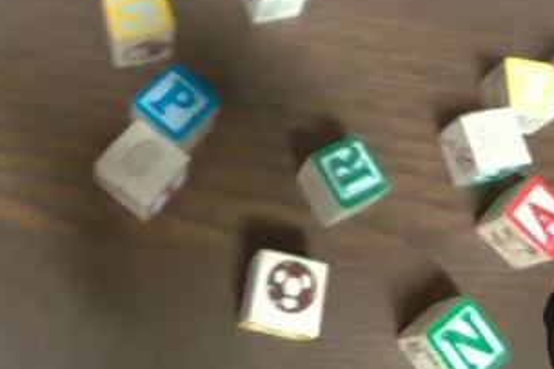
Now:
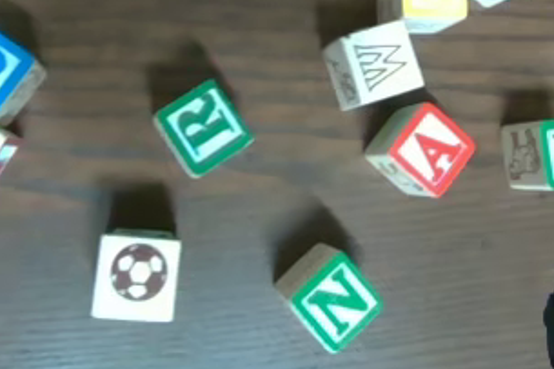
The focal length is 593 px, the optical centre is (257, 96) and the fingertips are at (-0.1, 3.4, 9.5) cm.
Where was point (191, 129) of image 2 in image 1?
[339, 171]
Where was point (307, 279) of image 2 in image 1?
[437, 318]
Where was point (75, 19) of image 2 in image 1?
[237, 88]
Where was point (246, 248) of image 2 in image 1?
[371, 297]
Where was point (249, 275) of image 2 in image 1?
[375, 322]
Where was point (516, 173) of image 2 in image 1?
out of view
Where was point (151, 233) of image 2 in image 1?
[300, 256]
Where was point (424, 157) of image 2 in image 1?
[536, 222]
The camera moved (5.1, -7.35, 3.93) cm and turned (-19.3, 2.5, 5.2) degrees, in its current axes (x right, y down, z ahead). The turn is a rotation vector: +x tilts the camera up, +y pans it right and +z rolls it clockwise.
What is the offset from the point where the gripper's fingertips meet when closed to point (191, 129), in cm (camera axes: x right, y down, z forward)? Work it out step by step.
Match in image 1: (339, 171)
Lens distortion: small
Corrected for the turn = (339, 171) rotated by (19.3, -2.5, -5.2) degrees = (311, -37)
Parallax in y = -37 - 129 = -166 px
Pixels from centre = -37 - 96 = -133 px
Depth = (focal length * move down - pixels from centre * move ahead) / parallax = (593 * (-7.35) - (-133) * 3.93) / (-166) = (-4358.55 - (-522.69)) / (-166) = -3835.86 / (-166) = 23.1 cm
Right of the camera = (x - centre x) * depth / focal length = (191 - 257) * 23.1 / 593 = -2.6 cm
Down from the camera = (y - centre y) * depth / focal length = (129 - 96) * 23.1 / 593 = 1.3 cm
Offset = (right, down, depth) - fingertips = (-2.6, 1.3, 23.1) - (-0.1, 3.4, 9.5) = (-2.5, -2.1, 13.6) cm
Between the fingers? no
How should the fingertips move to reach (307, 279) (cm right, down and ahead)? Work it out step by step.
Match in image 1: (437, 318)
Lens distortion: small
Corrected for the turn = (437, 318) rotated by (19.3, -2.5, -5.2) degrees = (408, 93)
Parallax in y = 93 - 279 = -186 px
Pixels from centre = 93 - 96 = -3 px
Depth = (focal length * move down - pixels from centre * move ahead) / parallax = (593 * (-7.35) - (-3) * 3.93) / (-186) = (-4358.55 - (-11.79)) / (-186) = -4346.76 / (-186) = 23.4 cm
Right of the camera = (x - centre x) * depth / focal length = (307 - 257) * 23.4 / 593 = 2.0 cm
Down from the camera = (y - centre y) * depth / focal length = (279 - 96) * 23.4 / 593 = 7.2 cm
Offset = (right, down, depth) - fingertips = (2.0, 7.2, 23.4) - (-0.1, 3.4, 9.5) = (2.1, 3.8, 13.9) cm
Between the fingers? no
